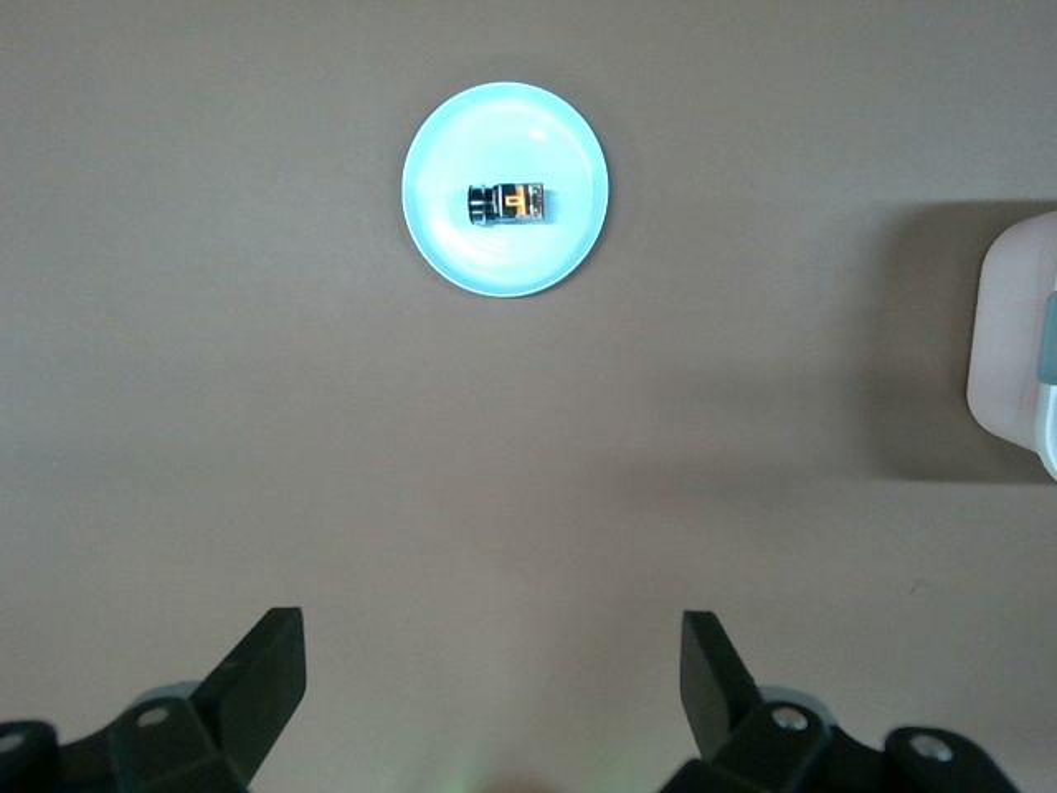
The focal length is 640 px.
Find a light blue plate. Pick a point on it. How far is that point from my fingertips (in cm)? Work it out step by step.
Where the fingertips would meet: at (493, 645), depth ≈ 16.4 cm
Light blue plate: at (497, 132), depth ≈ 57.2 cm
Forward = object depth - fingertip depth = 57.2 - 16.4 = 40.8 cm
Right of the fingertips ≈ -2.2 cm
Down from the fingertips ≈ -30.4 cm
Straight-line distance = √(forward² + right² + down²) = √(40.8² + (-2.2)² + (-30.4)²) = 50.9 cm
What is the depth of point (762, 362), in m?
0.598
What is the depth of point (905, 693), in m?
0.642
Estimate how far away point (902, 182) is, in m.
0.564
